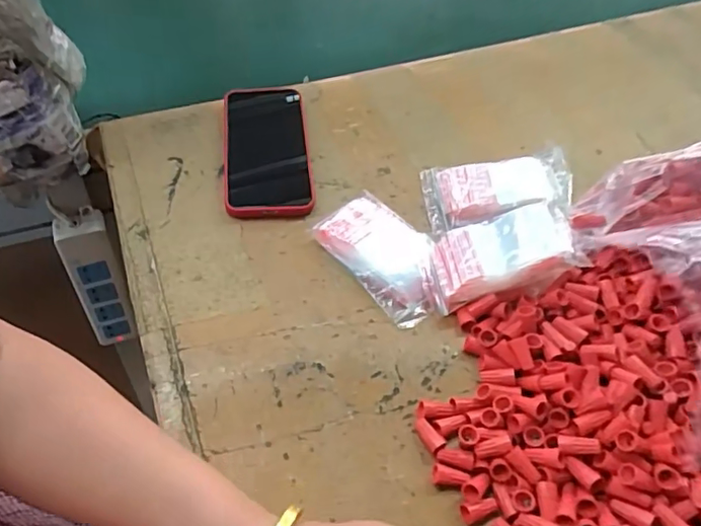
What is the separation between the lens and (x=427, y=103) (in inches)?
23.78

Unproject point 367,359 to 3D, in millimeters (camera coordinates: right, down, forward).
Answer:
(10, 70, 421)

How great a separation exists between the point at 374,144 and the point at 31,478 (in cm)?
41.8

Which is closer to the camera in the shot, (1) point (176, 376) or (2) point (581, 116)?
(1) point (176, 376)

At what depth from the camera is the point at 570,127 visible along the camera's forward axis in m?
0.599

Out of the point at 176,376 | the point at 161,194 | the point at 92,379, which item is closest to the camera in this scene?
the point at 92,379

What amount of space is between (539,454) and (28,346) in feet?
1.078

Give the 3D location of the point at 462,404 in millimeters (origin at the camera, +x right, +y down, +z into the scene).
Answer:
(73, 96, 403)

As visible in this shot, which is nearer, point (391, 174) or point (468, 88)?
point (391, 174)

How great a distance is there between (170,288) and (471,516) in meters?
0.267

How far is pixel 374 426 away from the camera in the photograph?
39.4 centimetres

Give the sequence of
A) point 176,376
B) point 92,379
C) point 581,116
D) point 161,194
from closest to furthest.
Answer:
point 92,379 → point 176,376 → point 161,194 → point 581,116

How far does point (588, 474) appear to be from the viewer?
0.369m

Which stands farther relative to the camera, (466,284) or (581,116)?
(581,116)

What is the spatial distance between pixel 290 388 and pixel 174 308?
0.370 ft

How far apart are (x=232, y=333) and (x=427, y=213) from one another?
8.35 inches

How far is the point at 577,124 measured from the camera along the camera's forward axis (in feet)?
1.994

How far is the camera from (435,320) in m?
0.450

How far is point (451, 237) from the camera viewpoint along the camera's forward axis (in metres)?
0.479

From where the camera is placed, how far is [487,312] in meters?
0.446

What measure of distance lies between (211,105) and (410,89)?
8.39 inches

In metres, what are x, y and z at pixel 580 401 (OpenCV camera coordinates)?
(0.142, 0.087, 0.386)

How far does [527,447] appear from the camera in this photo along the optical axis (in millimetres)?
384
